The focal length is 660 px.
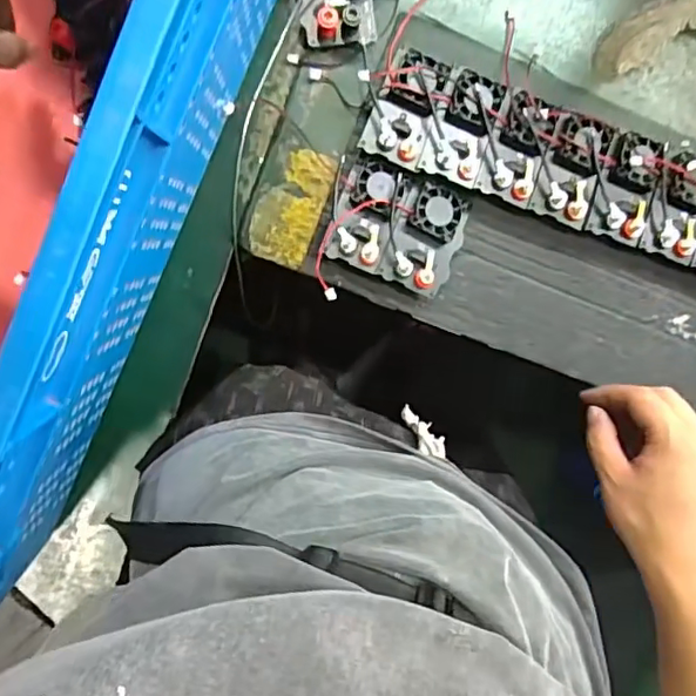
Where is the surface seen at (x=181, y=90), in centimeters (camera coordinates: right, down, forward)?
(-8.3, -12.8, 32.9)

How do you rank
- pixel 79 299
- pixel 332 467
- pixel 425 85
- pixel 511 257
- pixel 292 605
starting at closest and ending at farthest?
pixel 292 605 → pixel 79 299 → pixel 332 467 → pixel 425 85 → pixel 511 257

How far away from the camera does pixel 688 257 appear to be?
1.833 ft

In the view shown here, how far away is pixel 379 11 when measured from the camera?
526 mm

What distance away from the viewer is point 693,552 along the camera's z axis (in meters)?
0.418

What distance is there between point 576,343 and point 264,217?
0.295 m

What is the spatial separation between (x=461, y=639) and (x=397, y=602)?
0.125 feet

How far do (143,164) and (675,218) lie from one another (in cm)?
43.4

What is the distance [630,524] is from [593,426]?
0.071 meters

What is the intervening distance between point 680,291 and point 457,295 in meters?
0.197

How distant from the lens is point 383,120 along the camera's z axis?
0.518 metres

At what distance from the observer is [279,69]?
0.532 meters

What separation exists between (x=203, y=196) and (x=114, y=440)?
22.3cm

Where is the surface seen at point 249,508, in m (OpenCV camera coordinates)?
(-0.058, 0.095, 0.389)

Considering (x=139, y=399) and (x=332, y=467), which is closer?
(x=332, y=467)

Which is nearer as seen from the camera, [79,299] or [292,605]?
[292,605]

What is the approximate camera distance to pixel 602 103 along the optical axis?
0.567m

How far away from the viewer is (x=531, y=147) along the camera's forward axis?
533mm

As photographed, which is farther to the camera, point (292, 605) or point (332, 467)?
point (332, 467)

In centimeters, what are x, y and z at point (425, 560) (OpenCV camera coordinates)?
(4.1, 11.3, 35.3)

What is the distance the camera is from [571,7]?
54.8cm

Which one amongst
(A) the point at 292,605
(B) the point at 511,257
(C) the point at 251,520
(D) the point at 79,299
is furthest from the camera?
(B) the point at 511,257

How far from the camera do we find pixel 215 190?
53.3 cm
